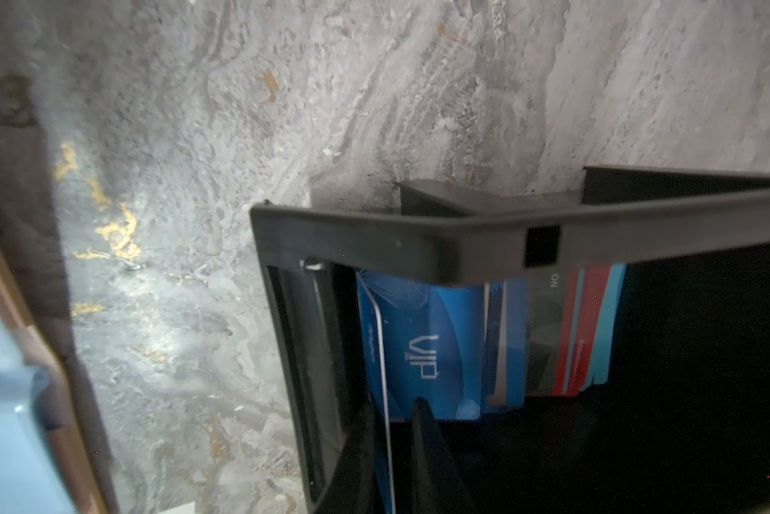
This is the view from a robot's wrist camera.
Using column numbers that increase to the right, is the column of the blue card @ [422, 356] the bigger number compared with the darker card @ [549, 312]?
no
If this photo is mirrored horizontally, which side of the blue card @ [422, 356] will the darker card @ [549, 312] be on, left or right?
left
